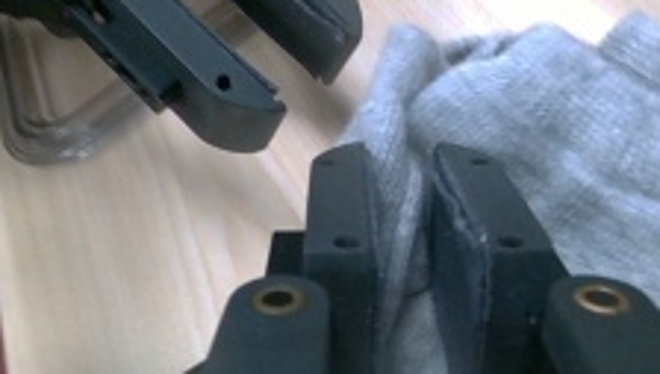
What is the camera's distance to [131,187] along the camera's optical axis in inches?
7.05

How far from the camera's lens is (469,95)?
3.78 inches

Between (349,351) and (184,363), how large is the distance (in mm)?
83

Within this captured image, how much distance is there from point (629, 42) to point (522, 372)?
0.06m

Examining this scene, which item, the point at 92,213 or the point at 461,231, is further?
the point at 92,213

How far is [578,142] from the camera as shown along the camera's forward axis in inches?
3.71

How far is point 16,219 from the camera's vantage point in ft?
0.63

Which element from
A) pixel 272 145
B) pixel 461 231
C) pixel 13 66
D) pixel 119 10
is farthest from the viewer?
pixel 13 66

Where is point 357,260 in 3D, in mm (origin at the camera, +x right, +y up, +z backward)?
(3, -8, -70)

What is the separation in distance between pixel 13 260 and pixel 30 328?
25 millimetres

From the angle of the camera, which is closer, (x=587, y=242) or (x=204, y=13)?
(x=587, y=242)

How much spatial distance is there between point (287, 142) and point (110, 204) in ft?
0.18

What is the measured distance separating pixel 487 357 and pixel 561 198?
32mm

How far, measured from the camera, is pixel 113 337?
15.6 centimetres

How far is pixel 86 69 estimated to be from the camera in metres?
0.21

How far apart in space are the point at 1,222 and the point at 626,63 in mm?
177

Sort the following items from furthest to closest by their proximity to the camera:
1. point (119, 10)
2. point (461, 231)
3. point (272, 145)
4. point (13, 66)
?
point (13, 66)
point (272, 145)
point (119, 10)
point (461, 231)

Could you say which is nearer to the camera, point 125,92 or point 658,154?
point 658,154

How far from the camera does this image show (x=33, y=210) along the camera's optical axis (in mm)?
191

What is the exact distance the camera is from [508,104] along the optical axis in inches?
3.71

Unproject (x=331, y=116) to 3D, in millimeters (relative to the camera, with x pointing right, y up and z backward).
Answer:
(0, 18, -161)

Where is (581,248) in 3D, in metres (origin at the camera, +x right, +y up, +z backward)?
(0.036, -0.009, -0.091)

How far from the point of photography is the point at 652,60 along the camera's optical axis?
3.72 inches
